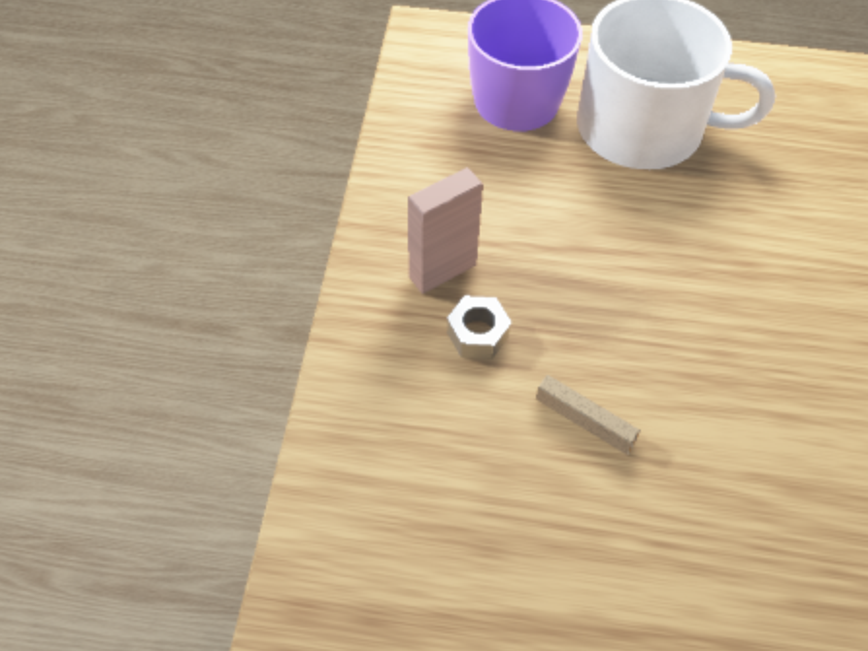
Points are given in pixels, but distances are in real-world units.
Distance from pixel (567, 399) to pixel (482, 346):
2.3 inches
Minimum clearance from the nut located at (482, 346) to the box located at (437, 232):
1.0 inches
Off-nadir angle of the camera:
33°
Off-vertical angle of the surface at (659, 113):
0°
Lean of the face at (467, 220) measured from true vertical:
0°
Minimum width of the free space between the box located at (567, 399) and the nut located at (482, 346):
1.4 inches
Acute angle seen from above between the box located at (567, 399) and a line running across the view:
35°
